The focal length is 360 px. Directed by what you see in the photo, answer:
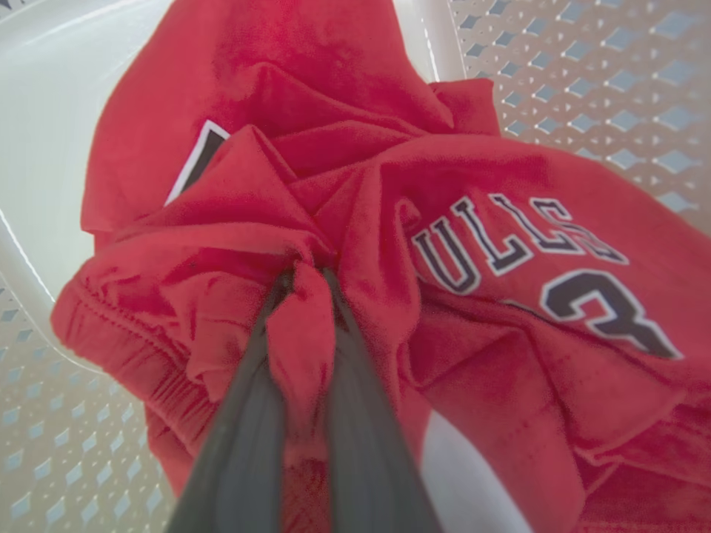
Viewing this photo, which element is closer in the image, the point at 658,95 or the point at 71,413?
the point at 658,95

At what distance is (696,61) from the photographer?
107mm

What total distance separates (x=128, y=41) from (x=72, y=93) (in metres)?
0.04

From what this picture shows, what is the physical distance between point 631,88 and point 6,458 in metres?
0.28

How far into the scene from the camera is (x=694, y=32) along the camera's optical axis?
10.4 cm

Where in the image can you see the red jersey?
(509, 244)

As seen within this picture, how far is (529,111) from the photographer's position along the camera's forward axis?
166 mm

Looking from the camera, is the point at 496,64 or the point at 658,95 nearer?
the point at 658,95

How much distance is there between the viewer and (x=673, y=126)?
0.392 ft

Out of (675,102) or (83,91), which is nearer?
(675,102)

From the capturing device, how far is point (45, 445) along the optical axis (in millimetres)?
147

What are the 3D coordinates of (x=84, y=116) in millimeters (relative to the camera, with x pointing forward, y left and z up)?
(167, 138, 76)

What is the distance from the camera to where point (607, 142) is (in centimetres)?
14.1

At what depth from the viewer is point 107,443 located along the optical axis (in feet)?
0.53

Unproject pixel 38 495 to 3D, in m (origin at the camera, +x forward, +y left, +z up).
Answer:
(0.132, 0.129, -0.094)

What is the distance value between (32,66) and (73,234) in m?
0.08

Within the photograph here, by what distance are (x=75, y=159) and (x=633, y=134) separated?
243 millimetres

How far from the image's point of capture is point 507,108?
176 mm
